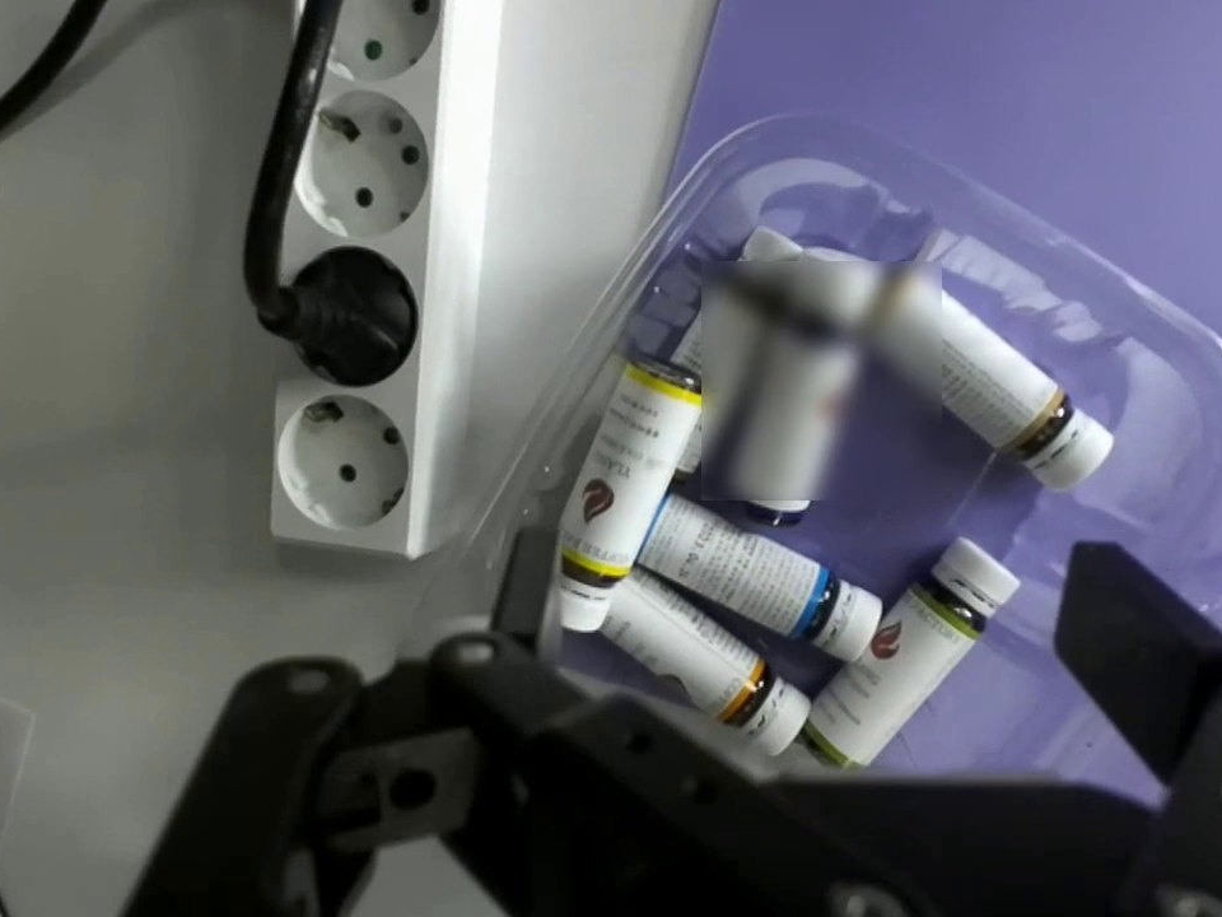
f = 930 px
### Starting a slow downward pan at the top of the picture, which would a viewer see before the other: the labelled bottle at pixel (730, 564) or the white-capped bottle at pixel (1007, 399)?
The white-capped bottle

### Setting something down next to the white-capped bottle at pixel (1007, 399) but not between the labelled bottle at pixel (730, 564) and the white-capped bottle at pixel (1007, 399), which side of the white-capped bottle at pixel (1007, 399) should it go, right or left?
Right

### For someone standing behind the camera and looking the same way, is the white-capped bottle at pixel (1007, 399) to their right or left?
Right

### If the photo is revealed on screen with an upward wipe, which of the labelled bottle at pixel (730, 564) or the white-capped bottle at pixel (1007, 399) shows up first?
The labelled bottle

